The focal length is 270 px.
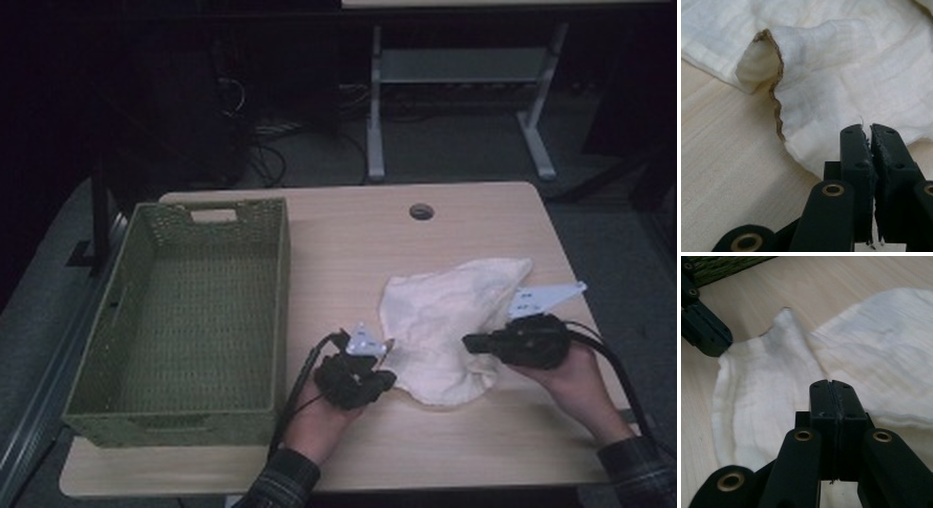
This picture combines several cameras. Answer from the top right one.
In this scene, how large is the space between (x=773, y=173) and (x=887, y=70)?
8.8 cm

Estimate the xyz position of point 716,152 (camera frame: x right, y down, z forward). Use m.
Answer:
(-0.042, 0.012, 0.135)

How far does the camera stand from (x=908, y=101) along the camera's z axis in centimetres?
14.7

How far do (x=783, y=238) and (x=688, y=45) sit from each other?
13.8 cm

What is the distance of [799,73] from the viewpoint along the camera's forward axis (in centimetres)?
12.7

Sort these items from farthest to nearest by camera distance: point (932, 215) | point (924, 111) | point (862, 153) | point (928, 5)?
point (928, 5) → point (924, 111) → point (862, 153) → point (932, 215)

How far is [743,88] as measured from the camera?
15.1 centimetres

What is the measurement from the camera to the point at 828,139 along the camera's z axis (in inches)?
4.86

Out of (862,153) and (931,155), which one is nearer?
(862,153)

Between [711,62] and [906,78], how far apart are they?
11.2cm

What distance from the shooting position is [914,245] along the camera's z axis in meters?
0.067

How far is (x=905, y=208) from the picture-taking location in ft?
0.236

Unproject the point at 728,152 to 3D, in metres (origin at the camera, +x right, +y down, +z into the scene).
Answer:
(-0.037, 0.013, 0.135)

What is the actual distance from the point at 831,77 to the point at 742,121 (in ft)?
0.170

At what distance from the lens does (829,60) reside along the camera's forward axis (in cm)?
14.3

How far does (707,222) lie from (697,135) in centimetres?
4.2

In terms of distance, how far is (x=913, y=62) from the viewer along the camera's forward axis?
16.0 centimetres

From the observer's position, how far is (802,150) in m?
0.116

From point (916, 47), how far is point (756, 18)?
0.103 metres

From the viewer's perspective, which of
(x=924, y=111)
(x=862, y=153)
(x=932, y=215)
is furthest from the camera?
(x=924, y=111)

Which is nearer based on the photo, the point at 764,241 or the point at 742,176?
the point at 764,241

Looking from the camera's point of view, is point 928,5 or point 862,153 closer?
point 862,153

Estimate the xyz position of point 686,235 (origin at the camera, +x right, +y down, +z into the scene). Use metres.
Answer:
(-0.049, 0.045, 0.118)
